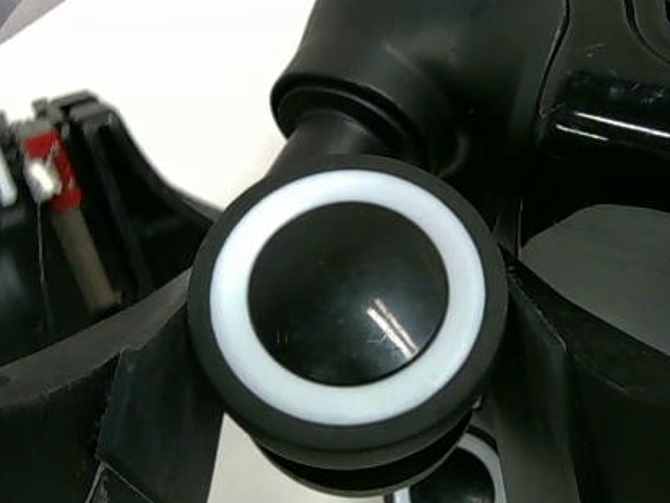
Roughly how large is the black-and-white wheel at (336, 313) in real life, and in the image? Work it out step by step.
Physical span ≈ 5.1 cm
Edges: (190, 313), (505, 313)
Span in the image = 505 − 190 = 315 px
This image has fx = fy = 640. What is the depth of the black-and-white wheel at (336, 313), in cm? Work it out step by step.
Depth = focal length × physical span ÷ span in the image = 640 × 5.1 ÷ 315 = 10.4 cm
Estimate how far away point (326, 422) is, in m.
0.093
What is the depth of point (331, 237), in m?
0.109
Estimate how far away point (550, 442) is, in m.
0.083
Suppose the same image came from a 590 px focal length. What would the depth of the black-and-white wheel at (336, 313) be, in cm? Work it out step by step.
Depth = focal length × physical span ÷ span in the image = 590 × 5.1 ÷ 315 = 9.6 cm
